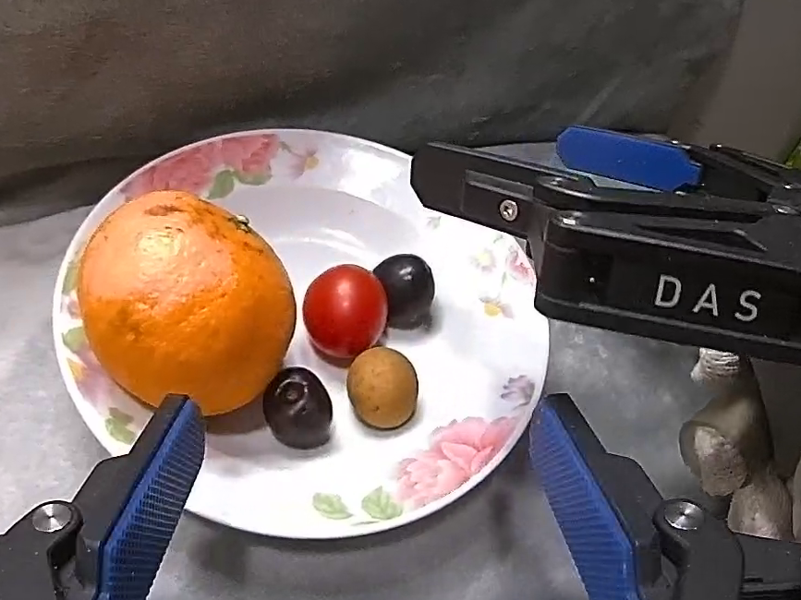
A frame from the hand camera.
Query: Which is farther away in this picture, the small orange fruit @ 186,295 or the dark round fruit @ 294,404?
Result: the dark round fruit
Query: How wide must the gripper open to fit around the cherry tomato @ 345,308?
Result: 3.1 centimetres
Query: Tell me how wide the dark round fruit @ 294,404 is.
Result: 2.2 centimetres
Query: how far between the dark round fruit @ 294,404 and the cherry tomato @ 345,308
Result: 3.9 centimetres
